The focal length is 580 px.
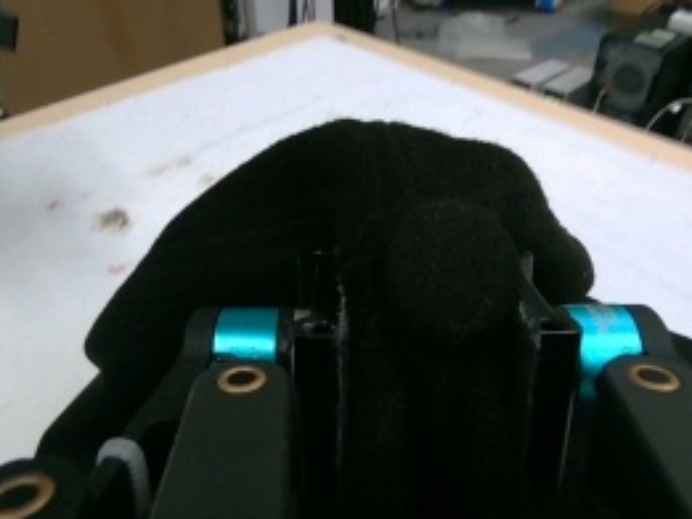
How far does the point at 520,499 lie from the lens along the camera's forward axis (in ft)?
0.273

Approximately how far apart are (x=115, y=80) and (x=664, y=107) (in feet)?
5.264

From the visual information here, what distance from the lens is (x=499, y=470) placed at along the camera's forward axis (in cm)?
8.4

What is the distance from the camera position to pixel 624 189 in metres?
0.385

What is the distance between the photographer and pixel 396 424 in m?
0.085

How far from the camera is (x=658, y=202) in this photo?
37.3 centimetres

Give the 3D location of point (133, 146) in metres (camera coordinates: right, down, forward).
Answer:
(-0.174, -0.093, 0.472)

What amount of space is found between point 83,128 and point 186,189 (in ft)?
0.496

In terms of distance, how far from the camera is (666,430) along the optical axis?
61 millimetres

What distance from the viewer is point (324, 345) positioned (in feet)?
0.257

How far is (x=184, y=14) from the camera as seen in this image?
71.50 inches

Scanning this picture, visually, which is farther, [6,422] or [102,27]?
[102,27]

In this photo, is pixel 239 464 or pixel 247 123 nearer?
pixel 239 464

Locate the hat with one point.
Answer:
[372,189]

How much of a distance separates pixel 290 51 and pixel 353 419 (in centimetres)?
58.6

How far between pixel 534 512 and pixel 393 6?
8.473 feet

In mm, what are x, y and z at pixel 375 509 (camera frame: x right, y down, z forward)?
(4, 36, 83)

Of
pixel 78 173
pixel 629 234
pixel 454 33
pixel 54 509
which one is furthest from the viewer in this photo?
pixel 454 33
